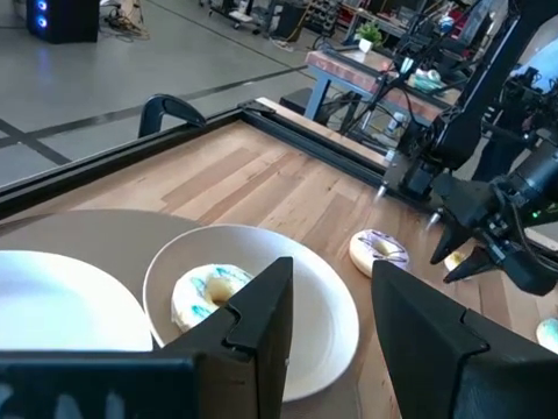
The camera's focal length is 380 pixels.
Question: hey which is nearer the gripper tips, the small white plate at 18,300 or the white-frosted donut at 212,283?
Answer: The white-frosted donut

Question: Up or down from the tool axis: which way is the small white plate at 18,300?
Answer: Down

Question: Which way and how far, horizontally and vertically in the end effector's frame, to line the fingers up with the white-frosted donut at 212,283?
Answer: Left by 9.4 cm, then down by 11.5 cm

